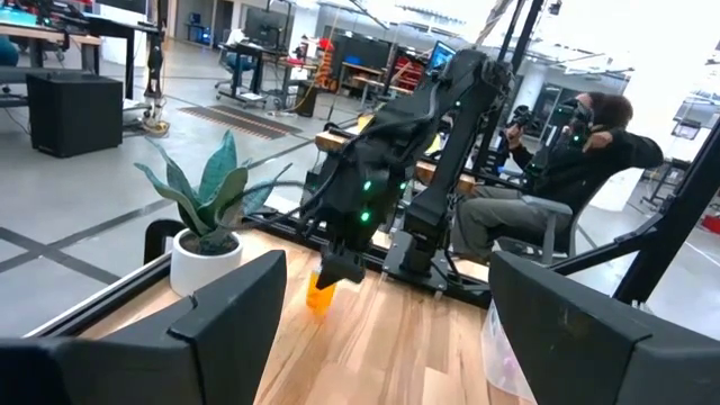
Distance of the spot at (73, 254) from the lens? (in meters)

1.815 meters

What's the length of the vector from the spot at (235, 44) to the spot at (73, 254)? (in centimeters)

403.9 centimeters

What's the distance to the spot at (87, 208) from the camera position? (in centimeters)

223.1 centimeters

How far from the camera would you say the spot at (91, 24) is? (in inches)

130.2 inches

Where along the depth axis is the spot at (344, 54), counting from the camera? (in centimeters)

488.2 centimeters

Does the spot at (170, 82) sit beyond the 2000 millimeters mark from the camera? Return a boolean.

true

